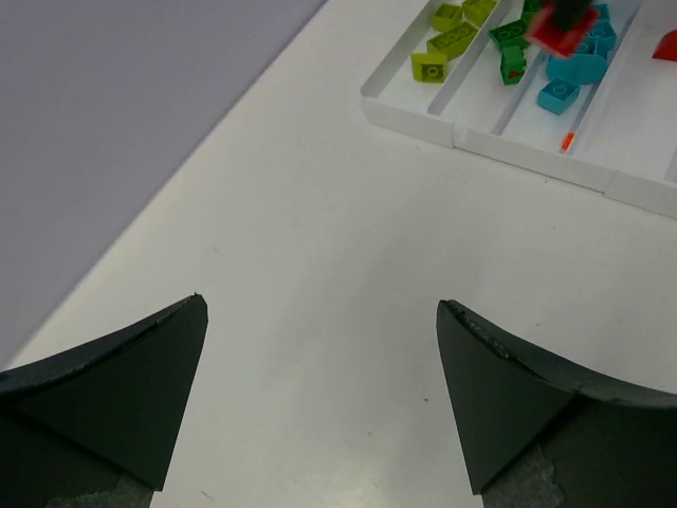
need width of the green brick @ x=428, y=66
Approximately 4.3 centimeters.

Tell me how far into the scene the green brick @ x=428, y=66 sits, measured from the camera.
Approximately 53.0 centimeters.

